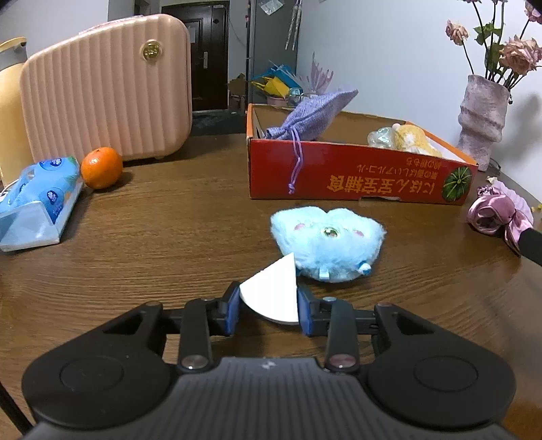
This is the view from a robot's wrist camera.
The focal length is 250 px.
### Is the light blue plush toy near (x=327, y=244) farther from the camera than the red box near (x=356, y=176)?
No.

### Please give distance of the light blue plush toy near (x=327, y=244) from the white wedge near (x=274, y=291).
53 millimetres.

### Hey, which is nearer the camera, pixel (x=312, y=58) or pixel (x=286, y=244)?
Pixel (x=286, y=244).

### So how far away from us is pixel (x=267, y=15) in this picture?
2073 millimetres.

